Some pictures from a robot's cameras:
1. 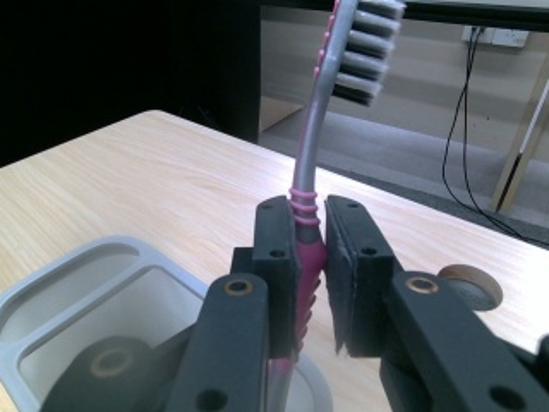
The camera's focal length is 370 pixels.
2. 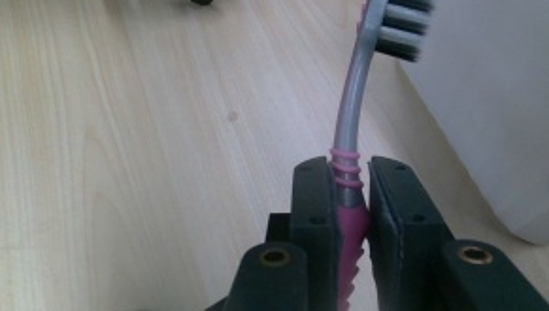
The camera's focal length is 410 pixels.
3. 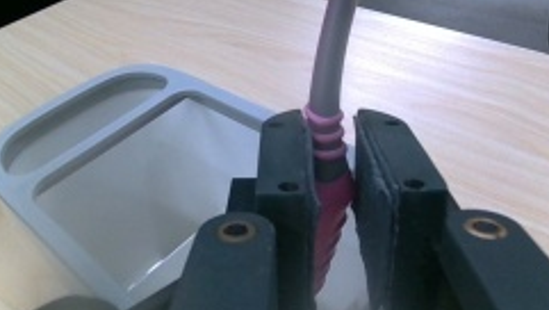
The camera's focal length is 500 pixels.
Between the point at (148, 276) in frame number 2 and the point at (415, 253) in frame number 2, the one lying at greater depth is the point at (148, 276) in frame number 2.
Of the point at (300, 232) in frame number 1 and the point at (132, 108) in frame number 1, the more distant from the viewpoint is the point at (132, 108) in frame number 1.
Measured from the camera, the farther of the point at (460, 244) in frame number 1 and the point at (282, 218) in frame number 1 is the point at (460, 244) in frame number 1.
